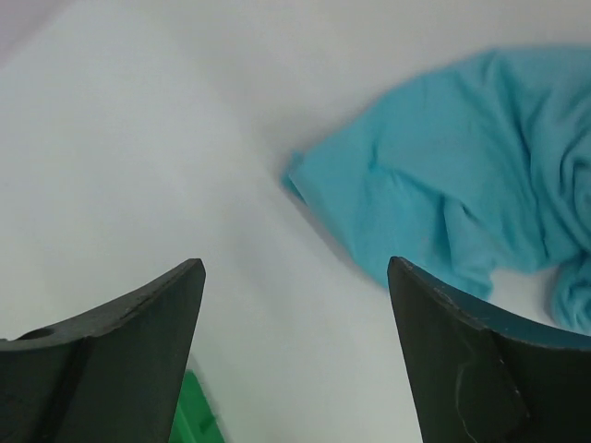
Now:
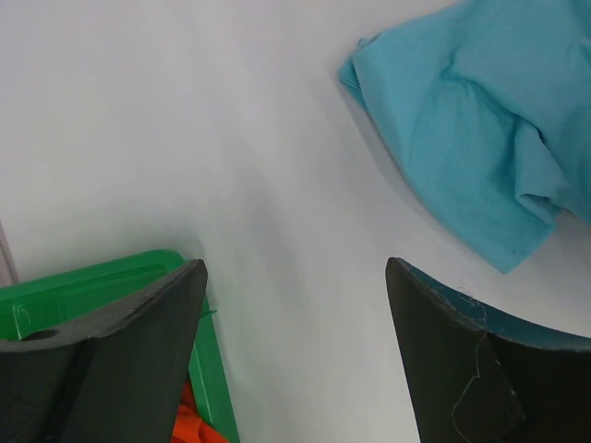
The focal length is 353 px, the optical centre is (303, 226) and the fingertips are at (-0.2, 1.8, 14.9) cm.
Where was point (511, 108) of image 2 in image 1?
[435, 190]
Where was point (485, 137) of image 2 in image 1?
[418, 217]
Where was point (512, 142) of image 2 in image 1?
[442, 217]
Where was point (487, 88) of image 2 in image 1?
[411, 175]
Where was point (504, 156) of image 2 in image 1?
[438, 230]
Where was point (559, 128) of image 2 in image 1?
[478, 199]
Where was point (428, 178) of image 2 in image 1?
[375, 260]
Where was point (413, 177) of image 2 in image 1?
[364, 264]
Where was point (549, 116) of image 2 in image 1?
[468, 190]
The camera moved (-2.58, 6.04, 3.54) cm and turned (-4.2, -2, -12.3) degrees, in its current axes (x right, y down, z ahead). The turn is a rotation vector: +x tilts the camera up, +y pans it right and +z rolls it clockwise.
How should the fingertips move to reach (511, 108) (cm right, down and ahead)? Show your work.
Match in image 1: (435, 190)
Lens distortion: small
With the camera's turn undone = (435, 190) rotated by (4.2, 2, 12.3) degrees = (458, 194)
Shift in y = 194 - 108 = 86 px
Pixels from centre = 194 - 226 = -32 px
Depth = (focal length · move down - pixels from centre · move ahead) / shift = (353 · 6.04 - (-32) · 3.54) / 86 = (2132.12 - (-113.28)) / 86 = 2245.4 / 86 = 26.1 cm
Right of the camera ≈ 15.7 cm
Down from the camera ≈ -8.9 cm
Offset = (right, down, depth) - fingertips = (15.7, -8.9, 26.1) - (-0.2, 1.8, 14.9) = (15.9, -10.7, 11.2) cm
Would the fingertips close on that exact spot? no
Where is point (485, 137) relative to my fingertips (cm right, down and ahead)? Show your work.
Match in image 1: (418, 217)
Lens distortion: small
With the camera's turn undone = (418, 217) rotated by (4.2, 2, 12.3) degrees = (434, 217)
Shift in y = 217 - 137 = 80 px
Pixels from centre = 217 - 226 = -9 px
Depth = (focal length · move down - pixels from centre · move ahead) / shift = (353 · 6.04 - (-9) · 3.54) / 80 = (2132.12 - (-31.86)) / 80 = 2163.98 / 80 = 27.0 cm
Right of the camera ≈ 14.1 cm
Down from the camera ≈ -7.0 cm
Offset = (right, down, depth) - fingertips = (14.1, -7.0, 27.0) - (-0.2, 1.8, 14.9) = (14.3, -8.8, 12.1) cm
Would the fingertips close on that exact spot? no
